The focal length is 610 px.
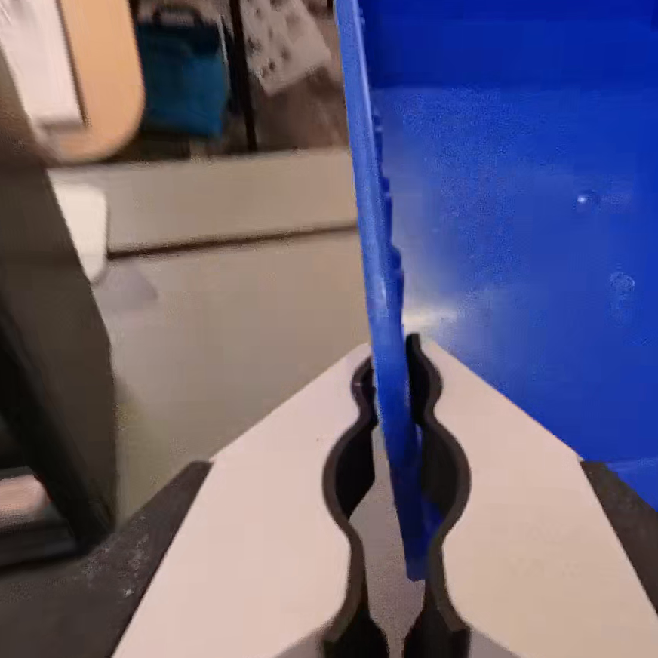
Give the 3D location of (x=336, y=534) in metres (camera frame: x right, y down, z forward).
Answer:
(0.001, 0.028, 0.080)

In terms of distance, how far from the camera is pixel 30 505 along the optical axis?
0.947 feet

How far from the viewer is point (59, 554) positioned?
31.3 centimetres

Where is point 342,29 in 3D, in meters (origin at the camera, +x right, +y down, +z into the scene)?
(0.005, -0.071, 0.159)

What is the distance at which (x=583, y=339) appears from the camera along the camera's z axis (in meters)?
0.21

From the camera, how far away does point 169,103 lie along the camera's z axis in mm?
2205

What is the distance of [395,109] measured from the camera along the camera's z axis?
286 millimetres

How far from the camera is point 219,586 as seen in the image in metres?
0.07

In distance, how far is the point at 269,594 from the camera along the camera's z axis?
0.07m

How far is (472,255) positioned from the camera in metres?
0.24

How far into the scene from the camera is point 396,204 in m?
0.25
